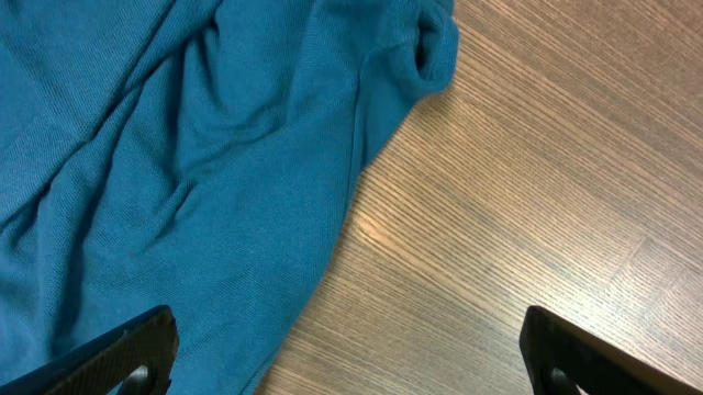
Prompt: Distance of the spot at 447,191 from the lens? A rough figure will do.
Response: ~0.21 metres

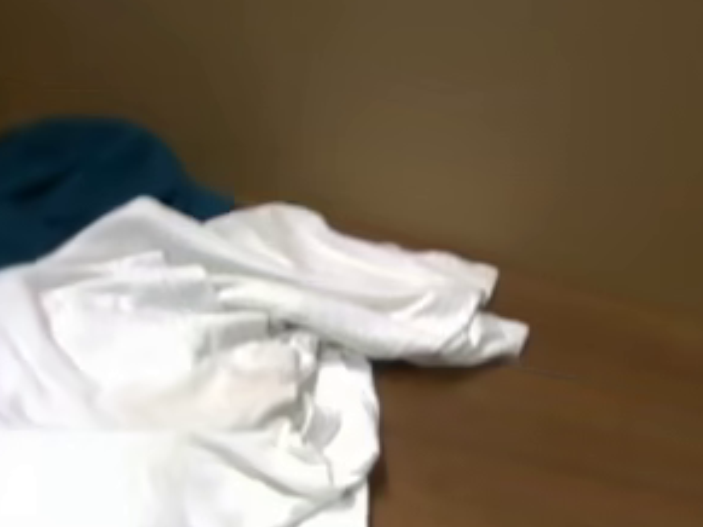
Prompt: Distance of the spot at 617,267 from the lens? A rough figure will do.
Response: ~0.60 metres

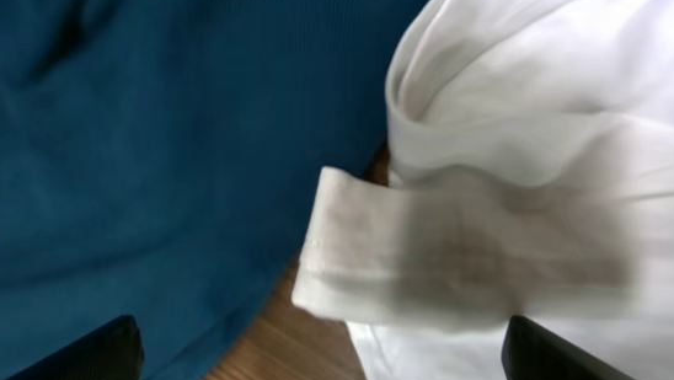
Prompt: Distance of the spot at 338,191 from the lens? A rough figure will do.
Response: ~0.12 metres

